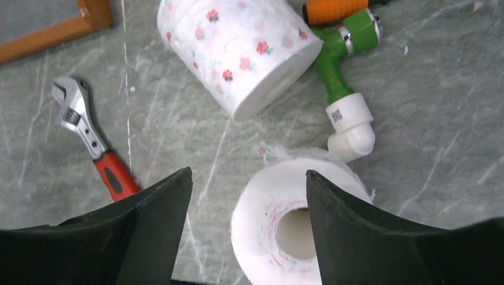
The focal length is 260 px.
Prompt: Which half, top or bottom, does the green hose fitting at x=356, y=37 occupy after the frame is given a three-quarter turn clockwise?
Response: top

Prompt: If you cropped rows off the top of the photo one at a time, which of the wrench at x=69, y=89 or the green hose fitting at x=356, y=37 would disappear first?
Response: the green hose fitting

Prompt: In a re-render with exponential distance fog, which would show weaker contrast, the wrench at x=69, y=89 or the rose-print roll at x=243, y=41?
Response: the wrench

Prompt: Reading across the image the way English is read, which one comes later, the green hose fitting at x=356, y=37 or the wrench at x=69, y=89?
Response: the green hose fitting

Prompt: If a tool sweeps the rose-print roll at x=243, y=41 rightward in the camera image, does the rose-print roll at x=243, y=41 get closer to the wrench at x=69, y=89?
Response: no

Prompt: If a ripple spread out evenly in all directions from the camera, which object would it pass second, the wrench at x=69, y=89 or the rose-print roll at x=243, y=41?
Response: the wrench

